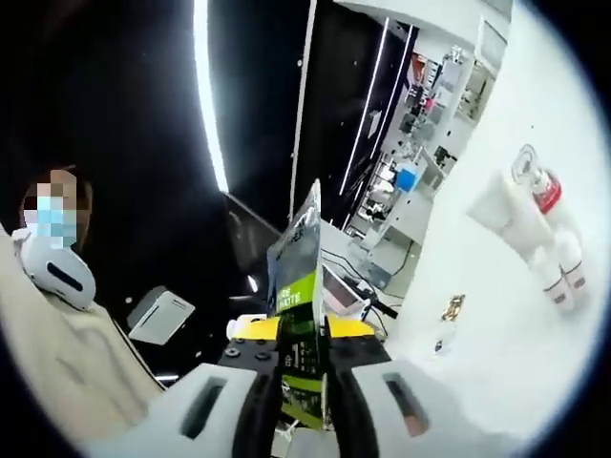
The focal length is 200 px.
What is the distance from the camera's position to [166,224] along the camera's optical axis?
1952 mm

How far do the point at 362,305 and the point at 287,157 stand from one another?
9.307ft

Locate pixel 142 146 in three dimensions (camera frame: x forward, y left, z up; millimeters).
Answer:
(1303, 1486, 763)

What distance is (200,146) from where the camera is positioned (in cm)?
180.7

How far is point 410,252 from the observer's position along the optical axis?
11.313 ft

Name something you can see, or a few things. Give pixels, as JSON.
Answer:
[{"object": "flat green-labelled packet", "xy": [298, 286]}]

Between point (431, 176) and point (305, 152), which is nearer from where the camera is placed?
point (431, 176)

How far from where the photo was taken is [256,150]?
250.2 cm

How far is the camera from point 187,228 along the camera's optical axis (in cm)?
223.6

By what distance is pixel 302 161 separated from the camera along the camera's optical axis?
3584 millimetres

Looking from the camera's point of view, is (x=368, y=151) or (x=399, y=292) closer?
(x=399, y=292)

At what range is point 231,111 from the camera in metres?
1.839

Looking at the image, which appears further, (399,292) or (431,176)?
(399,292)

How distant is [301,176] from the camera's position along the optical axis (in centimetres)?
391.2

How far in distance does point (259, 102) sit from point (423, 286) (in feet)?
7.977

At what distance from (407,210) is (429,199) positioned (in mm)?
388

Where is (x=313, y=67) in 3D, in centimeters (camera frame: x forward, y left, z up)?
(226.0, -15.6, 238.6)

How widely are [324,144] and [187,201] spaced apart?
2.807 metres
